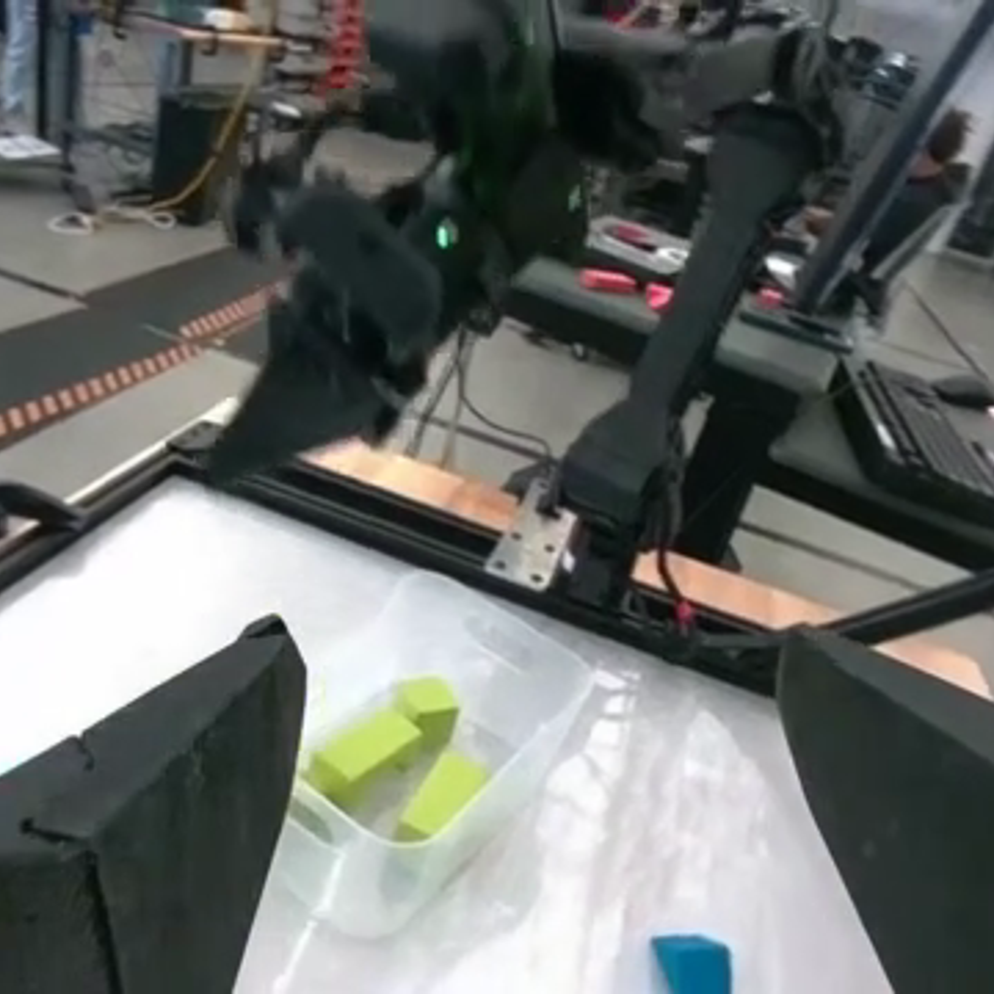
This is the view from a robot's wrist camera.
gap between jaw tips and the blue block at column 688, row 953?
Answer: Roughly 41 cm.
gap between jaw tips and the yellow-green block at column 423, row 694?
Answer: Roughly 44 cm.
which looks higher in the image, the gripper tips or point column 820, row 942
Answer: The gripper tips.
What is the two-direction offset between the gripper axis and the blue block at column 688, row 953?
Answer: 10 cm to the right, 31 cm down.
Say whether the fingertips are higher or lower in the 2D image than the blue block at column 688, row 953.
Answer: Higher.
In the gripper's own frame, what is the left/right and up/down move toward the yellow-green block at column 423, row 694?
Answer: 4 cm to the left, 23 cm down.
